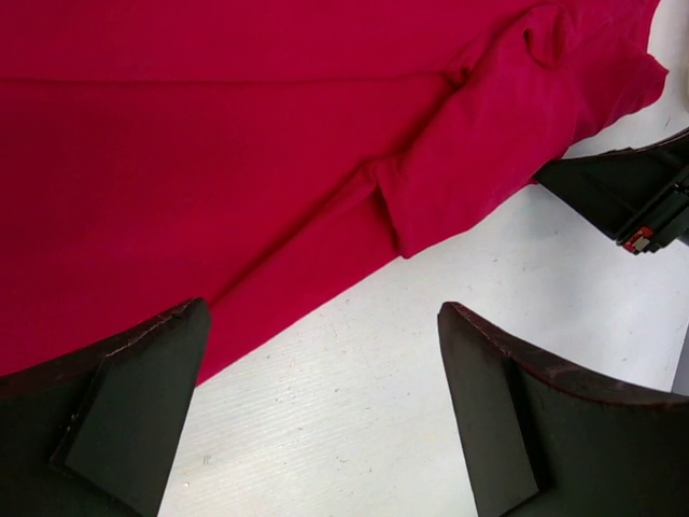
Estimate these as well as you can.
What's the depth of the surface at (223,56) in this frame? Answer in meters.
0.209 meters.
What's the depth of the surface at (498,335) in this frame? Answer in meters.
0.107 meters.
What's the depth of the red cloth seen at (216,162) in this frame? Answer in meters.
0.224 meters.
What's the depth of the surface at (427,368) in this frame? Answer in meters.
0.351 meters.
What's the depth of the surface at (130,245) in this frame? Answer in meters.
0.214 meters.
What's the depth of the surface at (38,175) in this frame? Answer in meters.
0.188 meters.
